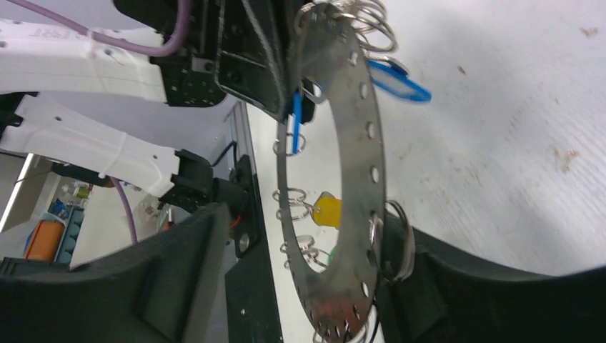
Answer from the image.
Operator: Please tell me the depth of pixel (47,219) as seen from the camera.
Robot: 237.0 cm
Operator: What depth does the camera see pixel (68,219) at?
Robot: 240.7 cm
Operator: Please tell me whether pixel (418,43) or pixel (304,168) is farther from the camera.
Robot: pixel (304,168)
